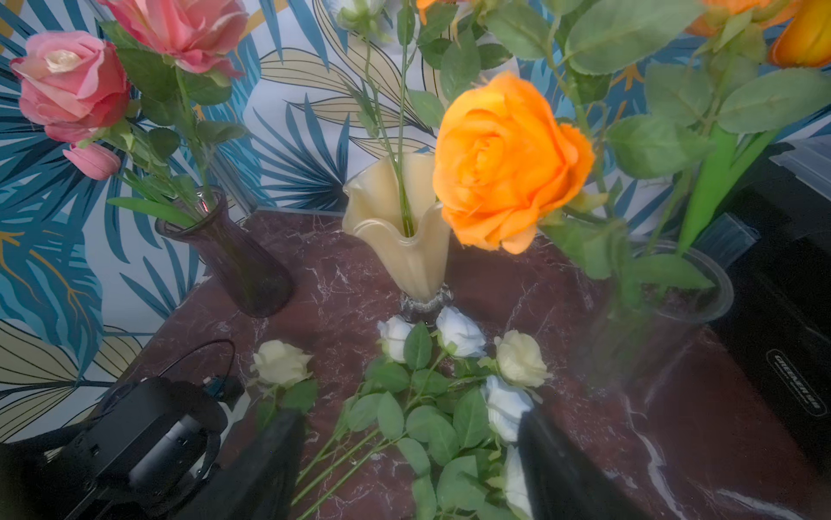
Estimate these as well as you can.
> how far from the cream vase at pixel (395, 243) are the gripper tips right now
A) 38.0 cm B) 22.6 cm
B
> What distance is the loose white roses at pixel (462, 330) from the camera at?
A) 67.8 cm B) 39.0 cm
B
> Which way to the loose white roses at pixel (462, 330) from the tool tip, left or right?
A) left B) right
B
